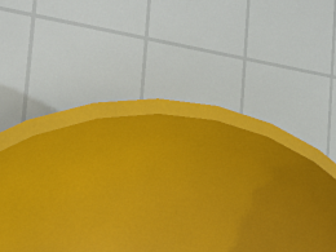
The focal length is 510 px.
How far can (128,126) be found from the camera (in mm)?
104

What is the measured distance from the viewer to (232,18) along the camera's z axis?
0.532 ft

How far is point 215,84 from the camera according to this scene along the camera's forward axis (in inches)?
6.16

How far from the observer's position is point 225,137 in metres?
0.114
